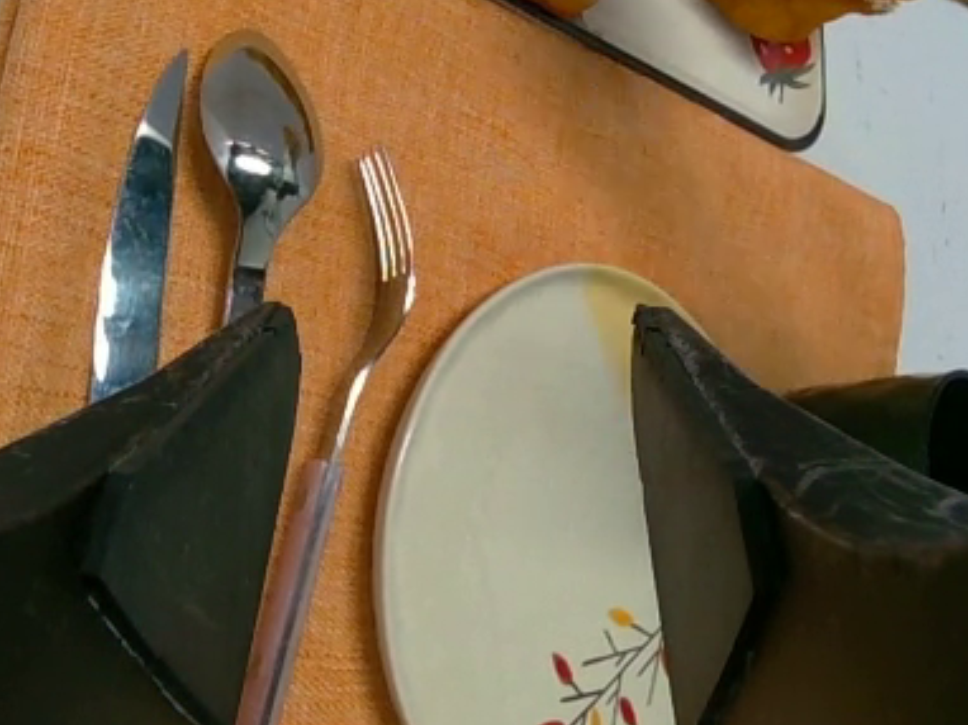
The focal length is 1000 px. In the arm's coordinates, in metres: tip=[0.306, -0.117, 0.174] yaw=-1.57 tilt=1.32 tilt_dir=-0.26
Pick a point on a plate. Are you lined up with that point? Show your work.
Plate: at (520, 635)
Spot straight below the gripper: (56, 415)
Error right in the picture: about 0.161 m
Error up in the picture: about -0.059 m
Picture right, in the arm's axes = (cos(yaw), sin(yaw)) = (cos(-1.57), sin(-1.57)) = (0.001, -1.000)
Picture up, in the arm's axes = (-sin(yaw), cos(yaw)) = (1.000, 0.001)
Move = error right * picture right + error up * picture up = 0.161 * (0.001, -1.000) + (-0.059) * (1.000, 0.001) = (-0.059, -0.161) m
Goal = tip + move = (0.306, -0.117) + (-0.059, -0.161) = (0.247, -0.278) m
Length of the move = sqrt((-0.059)^2 + (-0.161)^2) = 0.171 m
Lined up (within 0.02 m)? 0.171 >= 0.02, so no
